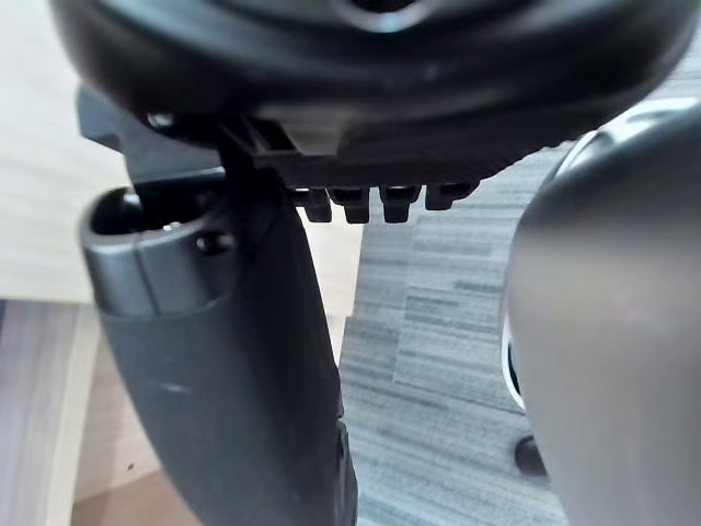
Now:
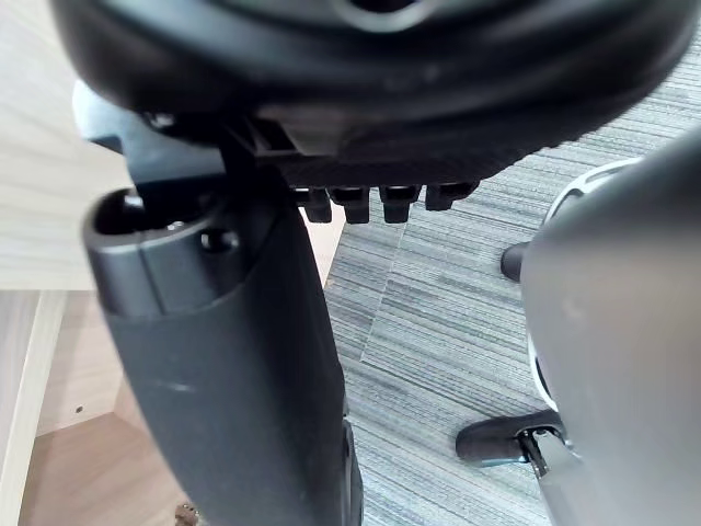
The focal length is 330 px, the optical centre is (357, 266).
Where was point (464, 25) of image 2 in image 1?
on the gripper
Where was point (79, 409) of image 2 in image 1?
[130, 466]
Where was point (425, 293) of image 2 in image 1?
[446, 301]
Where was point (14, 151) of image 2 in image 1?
[60, 181]
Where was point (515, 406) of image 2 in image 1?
hidden
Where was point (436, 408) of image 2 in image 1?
[481, 420]
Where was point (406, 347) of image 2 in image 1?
[438, 360]
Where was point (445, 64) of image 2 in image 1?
on the gripper
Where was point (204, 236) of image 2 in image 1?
on the gripper
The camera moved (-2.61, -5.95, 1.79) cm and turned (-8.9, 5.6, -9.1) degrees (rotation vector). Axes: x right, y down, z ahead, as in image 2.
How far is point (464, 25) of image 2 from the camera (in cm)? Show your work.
Same point in image 1: it moves with the camera, so can't triangulate
Depth ~ 4.0 cm
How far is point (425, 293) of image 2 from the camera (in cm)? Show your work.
Same point in image 1: (446, 301)
Lens distortion: small
Without the rotation = (446, 301) rotated by (8.9, -5.6, 9.1) degrees = (409, 260)
Disparity in y = 260 - 293 = -33 px
Pixels from centre = 260 - 266 = -6 px
Depth = (focal length * move down - pixels from centre * move ahead) / disparity = (330 * (-5.95) - (-6) * 1.79) / (-33) = (-1963.5 - (-10.74)) / (-33) = -1952.76 / (-33) = 59.2 cm
